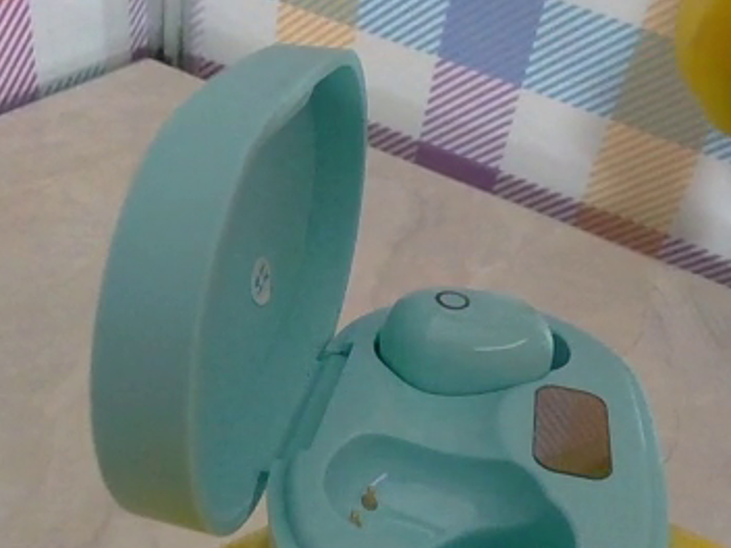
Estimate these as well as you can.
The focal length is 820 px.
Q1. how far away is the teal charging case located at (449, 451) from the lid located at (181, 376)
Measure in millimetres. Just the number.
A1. 32

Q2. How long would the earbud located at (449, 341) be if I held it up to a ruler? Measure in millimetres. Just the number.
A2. 21

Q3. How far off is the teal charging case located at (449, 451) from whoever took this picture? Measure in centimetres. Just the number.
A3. 8.4

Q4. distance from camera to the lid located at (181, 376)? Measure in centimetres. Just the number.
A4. 6.2

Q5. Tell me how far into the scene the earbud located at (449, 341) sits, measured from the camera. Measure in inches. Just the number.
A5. 3.7

